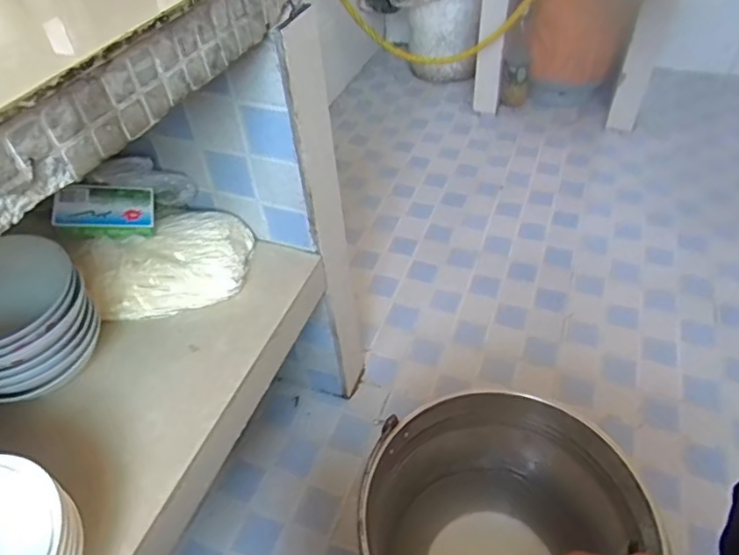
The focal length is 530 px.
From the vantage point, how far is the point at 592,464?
66.8 centimetres

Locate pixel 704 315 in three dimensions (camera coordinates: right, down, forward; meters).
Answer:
(0.722, 0.082, 1.137)

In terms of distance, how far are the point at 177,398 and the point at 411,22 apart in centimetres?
161.2

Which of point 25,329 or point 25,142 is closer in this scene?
point 25,142

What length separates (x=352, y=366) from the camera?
3.344ft

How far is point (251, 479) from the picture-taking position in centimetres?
91.9

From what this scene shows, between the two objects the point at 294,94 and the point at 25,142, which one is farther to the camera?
the point at 294,94

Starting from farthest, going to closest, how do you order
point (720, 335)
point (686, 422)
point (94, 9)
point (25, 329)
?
point (720, 335), point (686, 422), point (94, 9), point (25, 329)

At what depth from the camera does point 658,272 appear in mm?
1212

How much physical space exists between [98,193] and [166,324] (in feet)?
0.63

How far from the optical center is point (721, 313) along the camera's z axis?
3.765ft

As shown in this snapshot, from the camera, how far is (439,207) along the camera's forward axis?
1.41m

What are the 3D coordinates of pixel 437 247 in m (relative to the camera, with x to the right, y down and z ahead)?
(0.172, -0.077, 1.333)

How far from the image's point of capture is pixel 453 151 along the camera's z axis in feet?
5.28

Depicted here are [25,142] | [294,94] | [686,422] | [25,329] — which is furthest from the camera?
[686,422]

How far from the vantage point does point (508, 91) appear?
1.72 metres

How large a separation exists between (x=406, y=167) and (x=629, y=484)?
115.8 centimetres

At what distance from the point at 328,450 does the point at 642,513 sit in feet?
1.70

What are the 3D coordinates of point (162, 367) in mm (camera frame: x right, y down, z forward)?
(-247, 107, 630)

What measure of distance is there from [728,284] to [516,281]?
487 mm

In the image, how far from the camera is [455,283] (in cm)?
125.4

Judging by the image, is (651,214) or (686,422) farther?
(651,214)

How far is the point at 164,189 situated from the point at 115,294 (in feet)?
0.52
